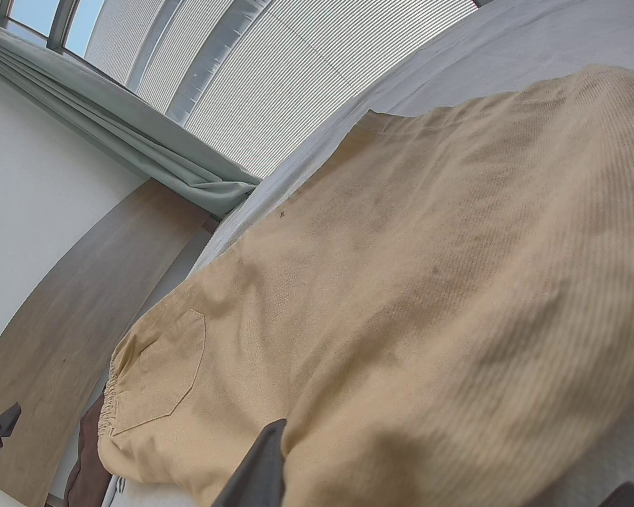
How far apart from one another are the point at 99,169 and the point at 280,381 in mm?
1449

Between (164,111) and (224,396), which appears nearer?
(224,396)

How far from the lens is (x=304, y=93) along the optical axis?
3.072 ft

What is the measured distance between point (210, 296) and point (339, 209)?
141 mm

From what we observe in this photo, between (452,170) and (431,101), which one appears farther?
(431,101)

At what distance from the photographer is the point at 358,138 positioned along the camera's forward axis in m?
0.204

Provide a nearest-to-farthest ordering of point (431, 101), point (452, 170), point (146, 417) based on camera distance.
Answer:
1. point (452, 170)
2. point (146, 417)
3. point (431, 101)

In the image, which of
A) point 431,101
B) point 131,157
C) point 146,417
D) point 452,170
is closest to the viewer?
point 452,170

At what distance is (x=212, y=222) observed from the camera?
4.141ft

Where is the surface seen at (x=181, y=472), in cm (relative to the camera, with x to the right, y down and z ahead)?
(-7.7, 12.4, 9.1)

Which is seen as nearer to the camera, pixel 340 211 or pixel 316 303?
pixel 316 303

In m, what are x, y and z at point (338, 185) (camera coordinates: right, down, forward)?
(0.018, -0.054, 0.195)

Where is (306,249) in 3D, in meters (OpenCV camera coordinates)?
(-0.007, -0.003, 0.170)

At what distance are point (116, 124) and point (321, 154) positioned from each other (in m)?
1.145

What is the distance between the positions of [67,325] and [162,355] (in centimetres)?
77.2

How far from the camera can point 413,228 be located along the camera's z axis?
0.113 m

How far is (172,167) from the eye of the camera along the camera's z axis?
102.9cm

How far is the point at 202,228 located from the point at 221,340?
3.865ft

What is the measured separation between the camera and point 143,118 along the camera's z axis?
90.8 centimetres

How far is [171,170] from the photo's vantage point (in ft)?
3.393

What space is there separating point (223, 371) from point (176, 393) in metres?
0.067

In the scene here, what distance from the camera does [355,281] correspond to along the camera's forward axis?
120 millimetres

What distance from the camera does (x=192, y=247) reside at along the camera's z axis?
109.7 centimetres
